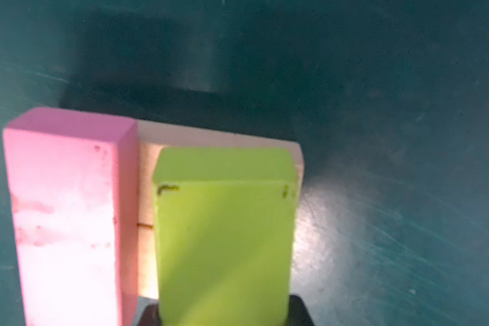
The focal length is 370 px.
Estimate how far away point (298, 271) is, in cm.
12.0
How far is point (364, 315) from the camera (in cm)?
12.1
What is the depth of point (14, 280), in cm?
13.9
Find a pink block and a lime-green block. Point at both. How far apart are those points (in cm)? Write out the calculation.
Pink block: at (72, 153), depth ≈ 8.4 cm
Lime-green block: at (224, 191), depth ≈ 7.1 cm
Difference in the image plane ≈ 3.5 cm
Depth difference = 8.4 − 7.1 = 1.3 cm
Distance = √(difference in the image plane² + depth difference²) = √(3.5² + 1.3²) = 3.7 cm
